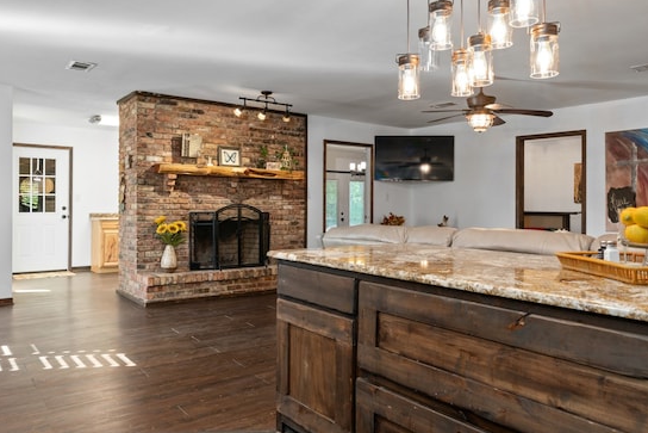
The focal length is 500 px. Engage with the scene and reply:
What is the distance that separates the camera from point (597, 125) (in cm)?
647

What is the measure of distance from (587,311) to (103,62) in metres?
4.48

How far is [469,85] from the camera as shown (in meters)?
2.64

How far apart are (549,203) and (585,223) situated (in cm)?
276

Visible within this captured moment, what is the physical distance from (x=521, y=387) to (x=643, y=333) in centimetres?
37

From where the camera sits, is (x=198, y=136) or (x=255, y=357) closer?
(x=255, y=357)

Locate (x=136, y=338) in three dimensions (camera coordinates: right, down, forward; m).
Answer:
(-1.51, 0.98, 4.03)

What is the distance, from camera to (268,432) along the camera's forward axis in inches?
94.6

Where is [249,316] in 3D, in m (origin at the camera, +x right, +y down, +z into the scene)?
(-0.72, 0.97, 4.87)

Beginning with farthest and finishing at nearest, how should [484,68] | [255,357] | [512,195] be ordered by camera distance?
1. [512,195]
2. [255,357]
3. [484,68]

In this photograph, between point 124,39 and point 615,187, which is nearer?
point 124,39

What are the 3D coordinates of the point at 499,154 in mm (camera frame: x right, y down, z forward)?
(2613, -924, 7555)

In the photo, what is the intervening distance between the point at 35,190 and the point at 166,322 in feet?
15.0

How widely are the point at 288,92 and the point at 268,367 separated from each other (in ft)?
11.3

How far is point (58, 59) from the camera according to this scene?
14.4ft

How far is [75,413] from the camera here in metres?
2.58

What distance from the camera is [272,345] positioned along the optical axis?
386 cm

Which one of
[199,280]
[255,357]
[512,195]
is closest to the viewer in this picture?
[255,357]

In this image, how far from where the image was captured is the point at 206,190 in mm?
6151

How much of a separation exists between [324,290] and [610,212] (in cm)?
553

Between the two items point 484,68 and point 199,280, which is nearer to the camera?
point 484,68

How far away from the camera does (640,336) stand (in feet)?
3.87

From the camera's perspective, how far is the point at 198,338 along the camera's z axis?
13.3 feet
